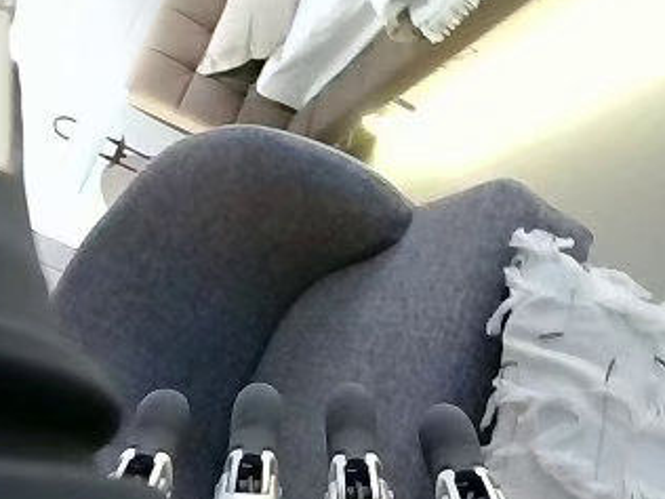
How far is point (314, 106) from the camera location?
2399 millimetres

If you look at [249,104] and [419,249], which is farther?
[249,104]

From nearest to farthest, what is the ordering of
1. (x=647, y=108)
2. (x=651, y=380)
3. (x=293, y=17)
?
1. (x=651, y=380)
2. (x=647, y=108)
3. (x=293, y=17)

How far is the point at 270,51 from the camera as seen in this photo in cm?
244.5

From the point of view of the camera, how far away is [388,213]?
3.049 ft

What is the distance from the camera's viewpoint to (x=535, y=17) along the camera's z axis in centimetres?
149.0

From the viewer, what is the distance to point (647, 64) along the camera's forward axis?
128.6cm

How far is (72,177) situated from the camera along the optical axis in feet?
7.27

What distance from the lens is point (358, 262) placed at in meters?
1.02

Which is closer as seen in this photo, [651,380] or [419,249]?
[651,380]

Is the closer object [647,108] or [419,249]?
[419,249]

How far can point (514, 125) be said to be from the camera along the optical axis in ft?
5.16

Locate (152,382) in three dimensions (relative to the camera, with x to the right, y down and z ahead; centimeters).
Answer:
(-32.3, 23.8, 113.3)

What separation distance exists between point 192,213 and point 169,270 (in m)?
0.13

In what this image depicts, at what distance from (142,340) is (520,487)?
29.45 inches

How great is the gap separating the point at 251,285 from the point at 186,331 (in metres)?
0.15

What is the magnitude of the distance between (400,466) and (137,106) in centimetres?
207.8

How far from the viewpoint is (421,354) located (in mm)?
746

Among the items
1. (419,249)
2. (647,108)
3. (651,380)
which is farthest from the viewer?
(647,108)

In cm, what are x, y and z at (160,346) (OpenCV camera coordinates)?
(-31.4, 17.8, 115.6)

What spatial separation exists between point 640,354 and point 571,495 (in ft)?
0.49

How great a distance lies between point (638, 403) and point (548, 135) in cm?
93.3

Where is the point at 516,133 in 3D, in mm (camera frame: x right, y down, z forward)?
(408, -257, 1549)
